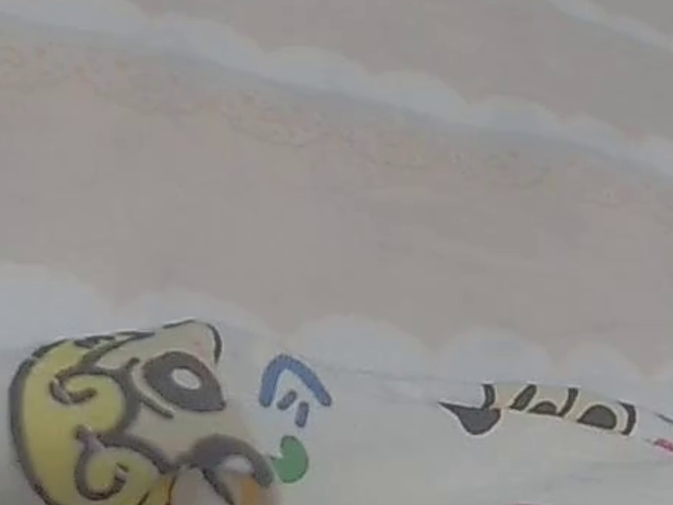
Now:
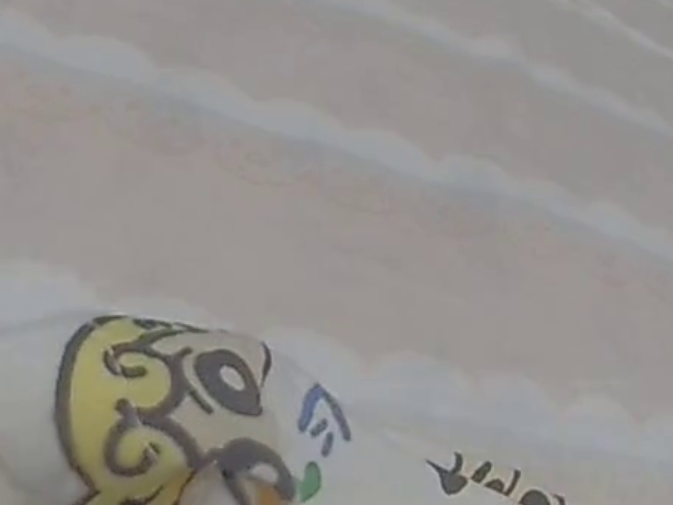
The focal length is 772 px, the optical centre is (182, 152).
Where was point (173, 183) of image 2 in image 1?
[181, 151]
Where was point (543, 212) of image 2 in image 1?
[593, 153]
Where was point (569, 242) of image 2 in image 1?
[624, 185]
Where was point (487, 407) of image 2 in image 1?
[573, 382]
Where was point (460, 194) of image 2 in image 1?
[504, 140]
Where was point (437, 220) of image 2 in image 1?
[484, 171]
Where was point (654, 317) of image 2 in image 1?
out of view
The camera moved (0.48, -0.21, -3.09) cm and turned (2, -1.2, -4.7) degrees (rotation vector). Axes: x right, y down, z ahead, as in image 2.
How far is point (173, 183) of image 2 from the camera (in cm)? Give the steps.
Match in image 1: (181, 151)
Lens distortion: small
With the camera's turn undone = (181, 151) rotated by (-2, 1.2, 4.7) degrees = (196, 179)
Shift in x = 196 - 173 = 23 px
Pixels from centre = 196 - 182 = 14 px
Depth = (focal length * move right - pixels from centre * move ahead) / shift = (772 * 0.48 - 14 * (-3.09)) / 23 = (370.56 - (-43.26)) / 23 = 413.82 / 23 = 18.0 cm
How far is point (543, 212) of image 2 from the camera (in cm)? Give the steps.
Match in image 1: (593, 153)
Lens distortion: too large to triangulate
Estimated depth ≈ 22.8 cm
